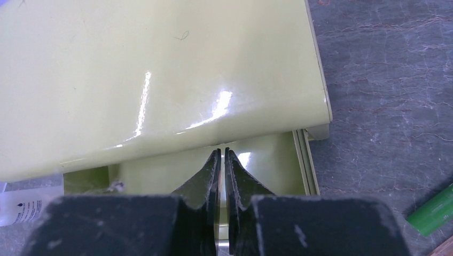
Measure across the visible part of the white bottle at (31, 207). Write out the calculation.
True span: about 4.1 cm
Edges: (29, 189), (33, 219)
Apparent span = sqrt((33 - 29)^2 + (219 - 189)^2) = 30 px
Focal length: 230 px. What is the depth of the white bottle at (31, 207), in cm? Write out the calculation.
Depth = focal length * true span / apparent span = 230 * 4.1 / 30 = 31.4 cm
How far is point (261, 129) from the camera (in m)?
0.120
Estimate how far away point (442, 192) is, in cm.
20.9
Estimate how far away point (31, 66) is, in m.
0.167
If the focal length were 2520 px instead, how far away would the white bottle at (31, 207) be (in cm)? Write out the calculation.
Depth = focal length * true span / apparent span = 2520 * 4.1 / 30 = 344.4 cm
